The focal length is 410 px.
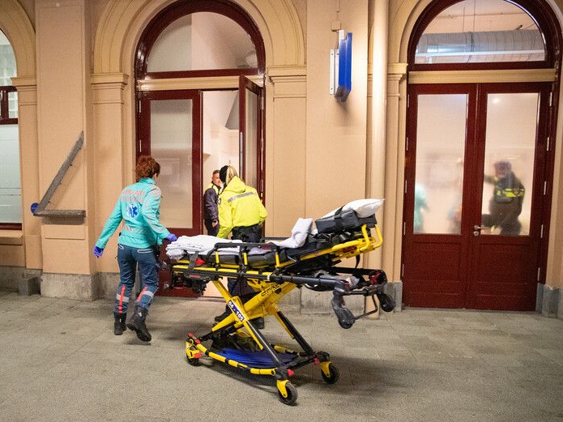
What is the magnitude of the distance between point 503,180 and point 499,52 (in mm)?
1700

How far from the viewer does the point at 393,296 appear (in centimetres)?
551

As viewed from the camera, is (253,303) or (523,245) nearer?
(253,303)

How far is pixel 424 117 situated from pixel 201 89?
3111 millimetres

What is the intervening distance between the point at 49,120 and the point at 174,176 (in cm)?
187

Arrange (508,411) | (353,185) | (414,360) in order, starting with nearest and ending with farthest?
(508,411), (414,360), (353,185)

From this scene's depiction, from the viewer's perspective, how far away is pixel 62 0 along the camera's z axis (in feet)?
18.3

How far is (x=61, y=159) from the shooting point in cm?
572

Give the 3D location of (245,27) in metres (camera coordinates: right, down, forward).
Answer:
(-0.49, -2.53, 5.64)

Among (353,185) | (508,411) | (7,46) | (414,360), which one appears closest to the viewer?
(508,411)

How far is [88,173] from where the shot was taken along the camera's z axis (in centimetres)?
572

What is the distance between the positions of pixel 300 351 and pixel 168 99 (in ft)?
13.3

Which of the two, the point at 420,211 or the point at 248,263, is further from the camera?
the point at 420,211

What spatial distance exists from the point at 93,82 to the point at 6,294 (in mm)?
3348

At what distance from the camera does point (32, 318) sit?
4.95m

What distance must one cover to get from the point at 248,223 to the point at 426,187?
263 cm

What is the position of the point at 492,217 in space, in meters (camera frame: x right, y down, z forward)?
(2.85, 0.09, 5.55)

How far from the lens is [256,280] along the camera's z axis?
3.31 metres

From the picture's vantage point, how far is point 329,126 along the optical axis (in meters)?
5.13

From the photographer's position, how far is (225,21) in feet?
18.9

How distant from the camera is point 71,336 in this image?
14.4 ft

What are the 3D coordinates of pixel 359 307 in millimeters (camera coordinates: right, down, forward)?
(985, 1222, 5181)

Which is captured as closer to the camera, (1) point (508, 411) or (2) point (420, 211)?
(1) point (508, 411)
